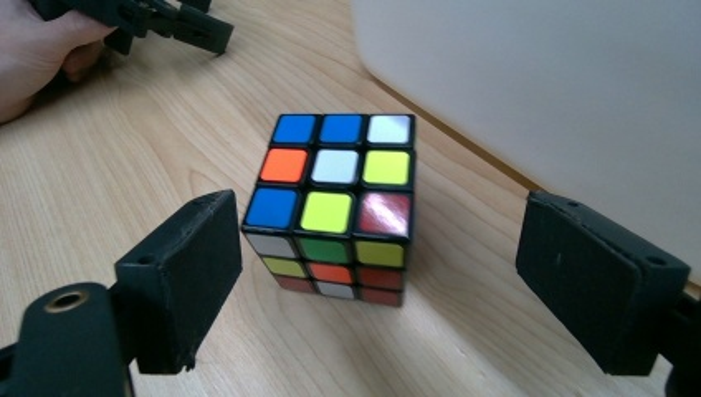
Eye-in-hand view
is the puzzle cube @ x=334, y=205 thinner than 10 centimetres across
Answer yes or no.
yes
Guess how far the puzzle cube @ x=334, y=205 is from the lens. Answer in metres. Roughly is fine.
Its depth is about 0.12 metres.
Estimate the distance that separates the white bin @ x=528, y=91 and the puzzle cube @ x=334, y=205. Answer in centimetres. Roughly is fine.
approx 9 centimetres
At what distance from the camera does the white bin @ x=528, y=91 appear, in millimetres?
Estimated at 136 millimetres.
